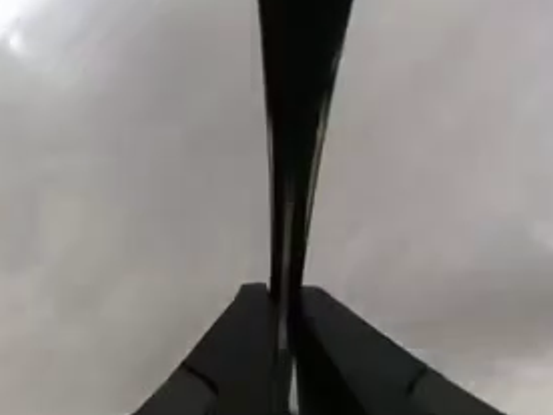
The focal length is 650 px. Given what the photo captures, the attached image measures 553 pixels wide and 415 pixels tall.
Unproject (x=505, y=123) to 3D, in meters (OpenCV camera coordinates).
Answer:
(0.047, -0.018, 0.139)

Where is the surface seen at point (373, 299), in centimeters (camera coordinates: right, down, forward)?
(2.1, 2.1, 14.9)

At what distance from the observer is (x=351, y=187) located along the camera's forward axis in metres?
0.138

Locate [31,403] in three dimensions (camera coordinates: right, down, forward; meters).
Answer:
(-0.056, 0.045, 0.144)

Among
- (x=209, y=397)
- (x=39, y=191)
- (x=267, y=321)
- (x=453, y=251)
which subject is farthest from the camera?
(x=453, y=251)

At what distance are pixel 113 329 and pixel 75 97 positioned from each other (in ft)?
0.170

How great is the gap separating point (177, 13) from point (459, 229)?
0.250 feet

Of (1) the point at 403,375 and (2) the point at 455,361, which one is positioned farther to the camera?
(2) the point at 455,361

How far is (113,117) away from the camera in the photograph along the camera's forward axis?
12.5 centimetres

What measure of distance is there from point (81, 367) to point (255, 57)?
0.257 feet

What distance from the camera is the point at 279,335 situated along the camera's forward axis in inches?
3.43

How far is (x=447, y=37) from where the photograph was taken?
0.428 feet

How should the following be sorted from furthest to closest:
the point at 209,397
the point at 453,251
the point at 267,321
the point at 453,251 → the point at 267,321 → the point at 209,397

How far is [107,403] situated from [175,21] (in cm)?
8.7

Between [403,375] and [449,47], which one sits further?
[449,47]

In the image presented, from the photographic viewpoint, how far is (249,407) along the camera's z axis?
0.066m

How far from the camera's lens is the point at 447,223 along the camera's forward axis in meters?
0.145

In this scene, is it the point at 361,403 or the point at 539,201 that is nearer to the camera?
the point at 361,403

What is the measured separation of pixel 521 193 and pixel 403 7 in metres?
0.049

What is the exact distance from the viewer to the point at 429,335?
0.507ft

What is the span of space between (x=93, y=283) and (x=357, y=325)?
2.69 inches

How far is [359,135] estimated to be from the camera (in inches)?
5.30

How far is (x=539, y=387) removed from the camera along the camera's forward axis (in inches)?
6.51
